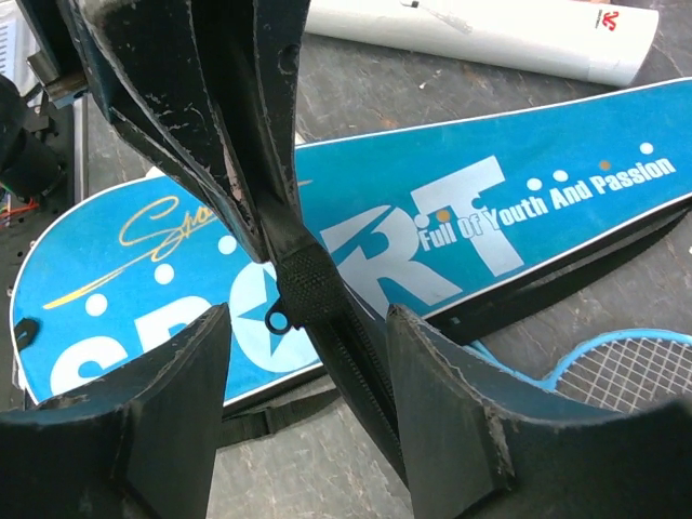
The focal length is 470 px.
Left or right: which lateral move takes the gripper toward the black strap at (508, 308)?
Right

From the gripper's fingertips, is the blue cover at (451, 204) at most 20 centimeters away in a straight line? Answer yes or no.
No

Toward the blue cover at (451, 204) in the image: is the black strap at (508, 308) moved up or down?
Up

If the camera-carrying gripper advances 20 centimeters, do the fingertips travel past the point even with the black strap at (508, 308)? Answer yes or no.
Yes

